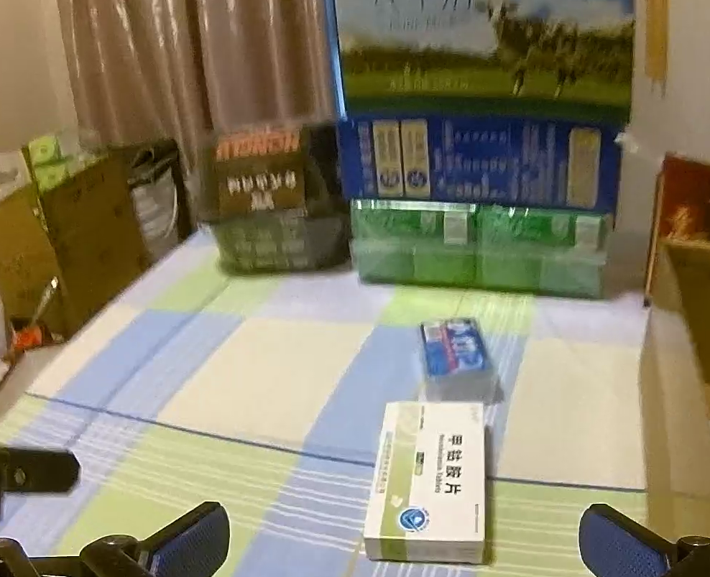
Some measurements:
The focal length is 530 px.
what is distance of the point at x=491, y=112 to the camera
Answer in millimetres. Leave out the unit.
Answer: 473
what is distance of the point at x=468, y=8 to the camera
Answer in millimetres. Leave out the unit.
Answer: 430
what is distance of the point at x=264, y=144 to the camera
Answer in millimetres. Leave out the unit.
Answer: 574
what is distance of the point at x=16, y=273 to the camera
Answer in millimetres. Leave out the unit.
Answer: 1136
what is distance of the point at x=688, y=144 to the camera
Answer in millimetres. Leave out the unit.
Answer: 738
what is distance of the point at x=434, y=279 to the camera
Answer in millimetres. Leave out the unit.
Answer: 571
